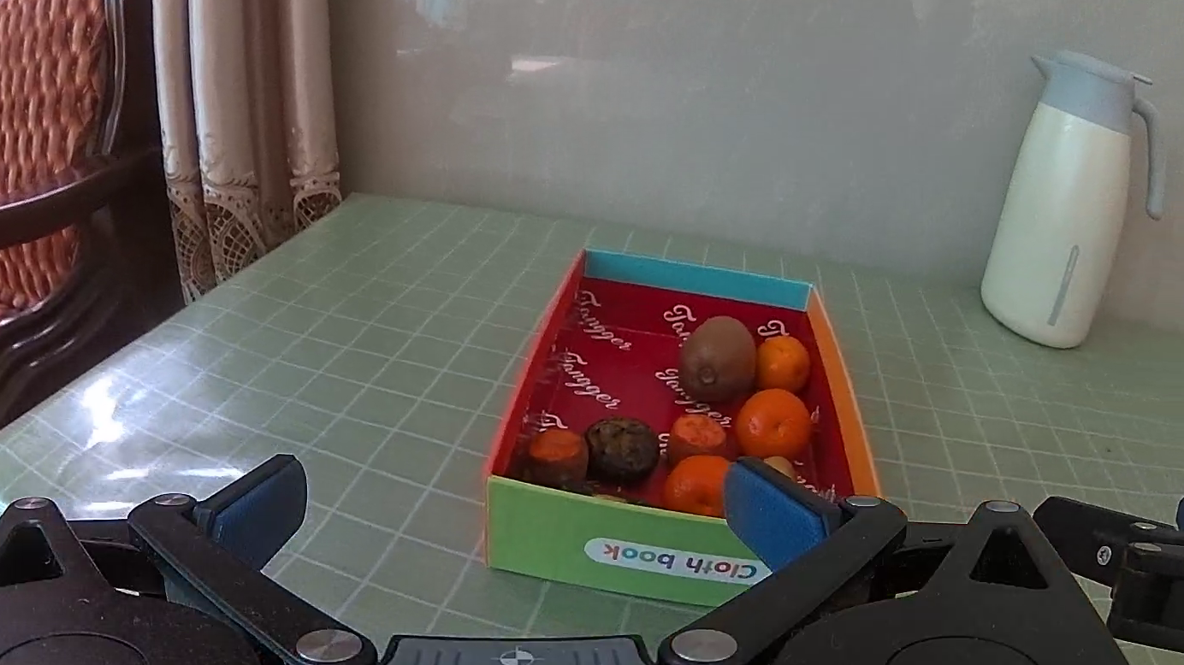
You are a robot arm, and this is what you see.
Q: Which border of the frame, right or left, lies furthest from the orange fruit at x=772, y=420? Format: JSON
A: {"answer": "left"}
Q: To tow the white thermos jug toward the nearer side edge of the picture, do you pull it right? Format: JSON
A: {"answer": "yes"}
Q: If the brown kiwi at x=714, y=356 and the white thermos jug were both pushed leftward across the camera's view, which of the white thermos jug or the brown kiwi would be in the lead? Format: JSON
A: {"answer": "the brown kiwi"}
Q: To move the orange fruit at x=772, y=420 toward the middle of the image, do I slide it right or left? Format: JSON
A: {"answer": "left"}
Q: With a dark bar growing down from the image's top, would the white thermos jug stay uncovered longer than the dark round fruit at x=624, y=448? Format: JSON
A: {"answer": "no"}
